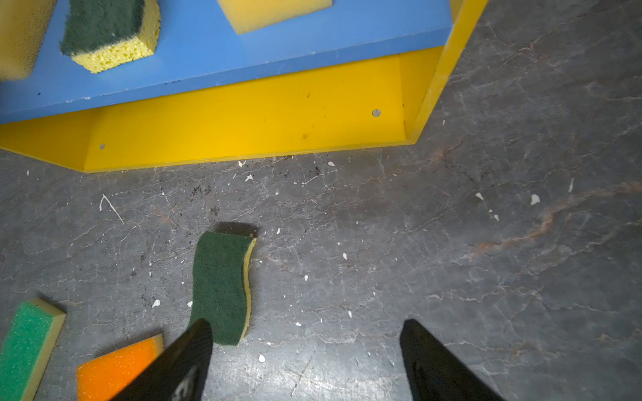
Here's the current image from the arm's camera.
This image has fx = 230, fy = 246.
Suppose someone pokes the blue board at column 204, row 56 so it slides right in the picture; does it go toward the centre or away from the centre of the frame?
Toward the centre.
To put a marker next to the yellow sponge at column 250, row 14 on the side farthest from the wavy sponge at column 112, row 29, should it go on the right or left of the yellow sponge at column 250, row 14 in the photo?
Right.
Which side of the frame should the arm head for if it wants to avoid the blue board at column 204, row 56: right or left?
Right.
If someone at the camera is told to take the rightmost of the two, which do they pick, the yellow sponge at column 250, row 14 or the wavy sponge at column 112, row 29?
The yellow sponge.
If the camera moved only as far as the dark-green sponge at column 221, row 295 is away, would it still fall short of the wavy sponge at column 112, row 29?
No.
